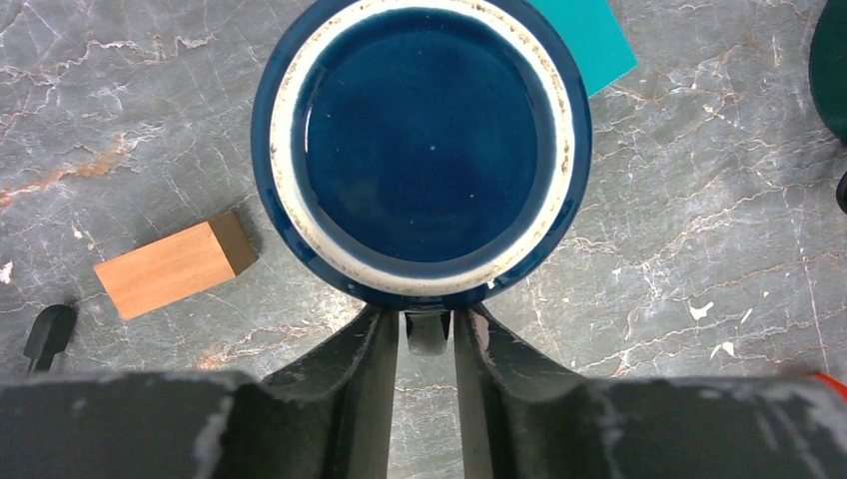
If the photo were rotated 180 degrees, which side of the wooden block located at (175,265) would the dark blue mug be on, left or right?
left
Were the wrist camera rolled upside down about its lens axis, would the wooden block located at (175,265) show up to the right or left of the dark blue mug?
right
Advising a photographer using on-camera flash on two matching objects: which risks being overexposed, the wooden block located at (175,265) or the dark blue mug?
the dark blue mug
